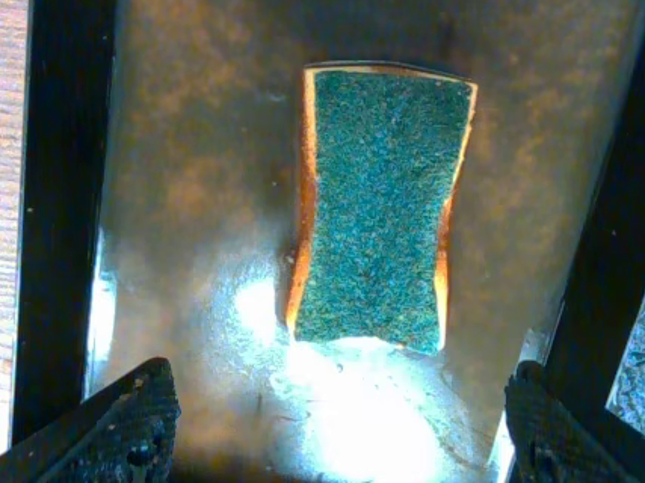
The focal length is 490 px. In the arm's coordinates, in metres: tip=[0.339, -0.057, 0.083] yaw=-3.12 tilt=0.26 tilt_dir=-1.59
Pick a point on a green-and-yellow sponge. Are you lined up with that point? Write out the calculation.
Green-and-yellow sponge: at (375, 204)
Going straight down, the gripper lands at: (337, 281)
Offset right in the picture ≈ 0.012 m
Offset up in the picture ≈ 0.025 m
Picture right, in the arm's axes = (cos(yaw), sin(yaw)) = (cos(-3.12), sin(-3.12)) = (-1.000, -0.022)
Picture up, in the arm's axes = (-sin(yaw), cos(yaw)) = (0.022, -1.000)
Move = offset right · picture right + offset up · picture up = 0.012 · (-1.000, -0.022) + 0.025 · (0.022, -1.000) = (-0.011, -0.025) m
New position = tip + move = (0.339, -0.057) + (-0.011, -0.025) = (0.328, -0.082) m
Length of the move = √((-0.011)² + (-0.025)²) = 0.027 m
Lined up (within 0.02 m)? 0.027 ≥ 0.02, so no
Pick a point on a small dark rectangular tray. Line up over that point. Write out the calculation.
Small dark rectangular tray: at (189, 166)
Going straight down, the gripper lands at: (337, 281)
Offset right in the picture ≈ -0.052 m
Offset up in the picture ≈ 0.033 m
Picture right, in the arm's axes = (cos(yaw), sin(yaw)) = (cos(-3.12), sin(-3.12)) = (-1.000, -0.022)
Picture up, in the arm's axes = (-sin(yaw), cos(yaw)) = (0.022, -1.000)
Move = offset right · picture right + offset up · picture up = -0.052 · (-1.000, -0.022) + 0.033 · (0.022, -1.000) = (0.053, -0.032) m
New position = tip + move = (0.339, -0.057) + (0.053, -0.032) = (0.392, -0.089) m
Length of the move = √(0.053² + (-0.032)²) = 0.062 m
Lined up before moving (within 0.02 m)? 0.062 ≥ 0.02, so no
